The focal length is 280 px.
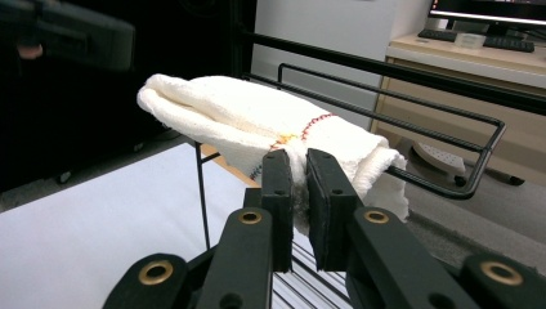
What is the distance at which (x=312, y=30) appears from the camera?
1438 mm

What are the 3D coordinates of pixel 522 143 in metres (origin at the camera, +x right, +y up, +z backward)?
(0.957, 0.041, -1.064)

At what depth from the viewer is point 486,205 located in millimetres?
1443

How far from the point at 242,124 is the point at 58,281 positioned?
1.259ft

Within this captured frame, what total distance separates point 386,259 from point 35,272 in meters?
0.468

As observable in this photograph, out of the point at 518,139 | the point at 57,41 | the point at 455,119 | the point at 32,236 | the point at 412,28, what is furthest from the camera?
the point at 412,28

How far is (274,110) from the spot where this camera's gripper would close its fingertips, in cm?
3.1

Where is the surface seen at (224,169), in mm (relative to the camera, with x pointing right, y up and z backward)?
(-97, -31, -570)

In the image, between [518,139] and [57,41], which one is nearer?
[57,41]

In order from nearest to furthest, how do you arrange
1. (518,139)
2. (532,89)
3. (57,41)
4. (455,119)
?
(57,41), (532,89), (518,139), (455,119)

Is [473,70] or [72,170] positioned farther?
[72,170]

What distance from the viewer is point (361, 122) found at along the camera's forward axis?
57.26 inches

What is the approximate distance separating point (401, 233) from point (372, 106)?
55.96 inches

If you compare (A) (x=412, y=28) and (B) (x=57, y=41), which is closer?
(B) (x=57, y=41)

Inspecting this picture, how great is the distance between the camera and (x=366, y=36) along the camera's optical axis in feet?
4.145

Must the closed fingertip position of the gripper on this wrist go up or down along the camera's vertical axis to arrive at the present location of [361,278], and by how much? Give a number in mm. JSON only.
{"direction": "down", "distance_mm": 24}

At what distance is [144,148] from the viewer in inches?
72.00

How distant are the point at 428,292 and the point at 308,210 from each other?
51mm

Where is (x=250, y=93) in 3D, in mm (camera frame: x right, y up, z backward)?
(-11, 31, -144)

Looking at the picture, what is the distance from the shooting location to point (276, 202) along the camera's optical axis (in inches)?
2.91

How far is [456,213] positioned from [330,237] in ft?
5.303

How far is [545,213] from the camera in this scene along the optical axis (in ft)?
4.619

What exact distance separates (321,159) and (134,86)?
1.663m

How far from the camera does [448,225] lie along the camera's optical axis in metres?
1.317

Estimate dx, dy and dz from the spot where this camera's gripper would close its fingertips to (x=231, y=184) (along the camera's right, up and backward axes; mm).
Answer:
(-87, -51, -416)

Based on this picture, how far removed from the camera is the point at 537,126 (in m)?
1.016

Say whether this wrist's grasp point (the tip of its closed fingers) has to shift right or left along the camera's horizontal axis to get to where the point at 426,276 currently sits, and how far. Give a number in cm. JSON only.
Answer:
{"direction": "right", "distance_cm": 1.9}
